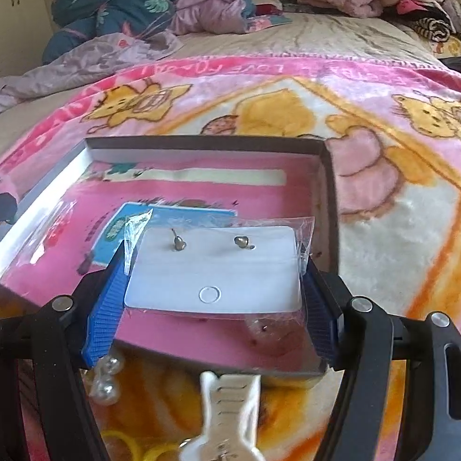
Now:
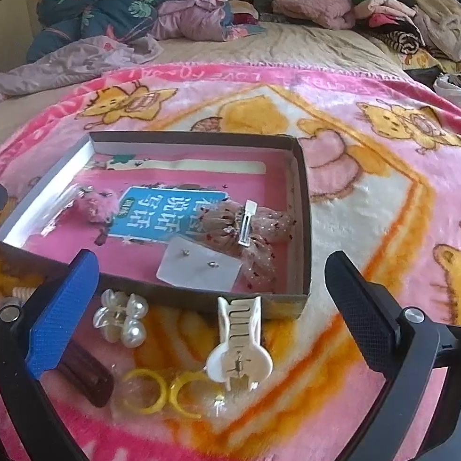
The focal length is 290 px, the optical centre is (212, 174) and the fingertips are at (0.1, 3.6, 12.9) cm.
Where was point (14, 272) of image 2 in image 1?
out of view
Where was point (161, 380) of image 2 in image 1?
[135, 449]
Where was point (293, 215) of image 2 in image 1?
[318, 241]
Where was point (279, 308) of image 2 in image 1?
[287, 382]
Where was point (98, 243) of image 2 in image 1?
[80, 272]
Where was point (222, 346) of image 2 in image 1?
[201, 438]
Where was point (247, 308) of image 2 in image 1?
[242, 385]
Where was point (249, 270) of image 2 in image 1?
[255, 323]
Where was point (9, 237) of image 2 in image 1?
out of view
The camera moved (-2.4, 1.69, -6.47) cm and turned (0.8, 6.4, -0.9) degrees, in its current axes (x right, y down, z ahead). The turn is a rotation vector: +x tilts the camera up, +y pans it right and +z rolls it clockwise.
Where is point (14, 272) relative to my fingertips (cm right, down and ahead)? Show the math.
Same point in image 1: out of view, so can't triangulate
Depth ~ 24.6 cm
Right of the camera ~ -21.4 cm
Down from the camera ~ 10.6 cm
From the fingertips = (right, down, depth) - fingertips = (-21.4, 10.6, 24.6) - (0.1, 3.6, 12.9) = (-21.5, 7.0, 11.7) cm
Is that point where the fingertips would close? no
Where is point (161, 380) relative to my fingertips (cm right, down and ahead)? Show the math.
Same point in image 1: (135, 449)
Lens distortion: too large to triangulate
Depth ~ 16.8 cm
Right of the camera ~ -3.6 cm
Down from the camera ~ 14.9 cm
From the fingertips = (right, down, depth) - fingertips = (-3.6, 14.9, 16.8) - (0.1, 3.6, 12.9) = (-3.7, 11.3, 3.9) cm
Is that point where the fingertips would close? no
